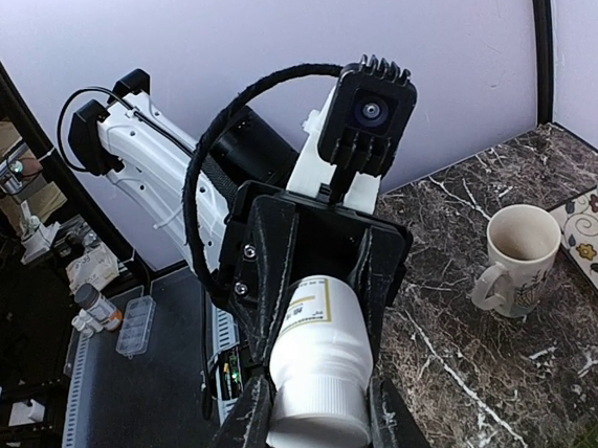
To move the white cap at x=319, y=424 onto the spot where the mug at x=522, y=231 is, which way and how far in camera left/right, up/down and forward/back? right: 260mm, up: 25mm and forward: 333mm
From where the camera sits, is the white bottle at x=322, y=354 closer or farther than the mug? closer
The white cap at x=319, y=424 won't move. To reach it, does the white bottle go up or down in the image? down
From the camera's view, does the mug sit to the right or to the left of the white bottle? right
